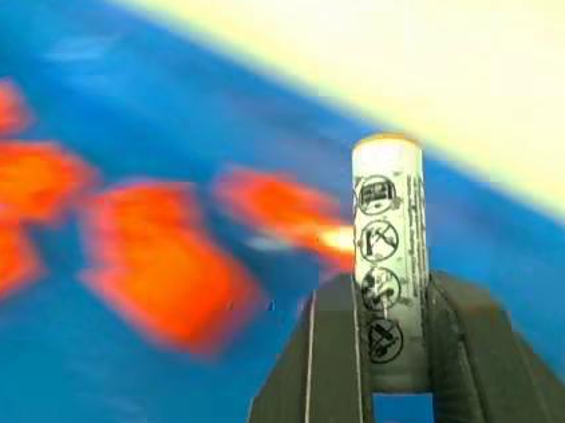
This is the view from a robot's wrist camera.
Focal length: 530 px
range to the battery @ (391, 256):
9 centimeters
real length of the battery @ (391, 256):
5 centimeters
